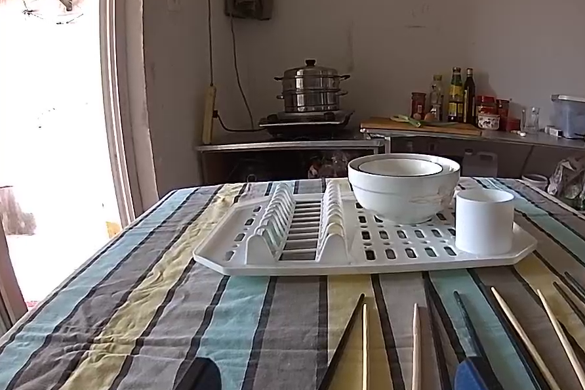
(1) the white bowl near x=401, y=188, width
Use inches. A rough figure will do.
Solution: About 5 inches across.
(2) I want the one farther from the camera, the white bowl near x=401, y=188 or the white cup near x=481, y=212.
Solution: The white bowl lies farther out.
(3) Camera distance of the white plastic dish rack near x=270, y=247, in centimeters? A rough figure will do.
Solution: 45 centimeters or so.
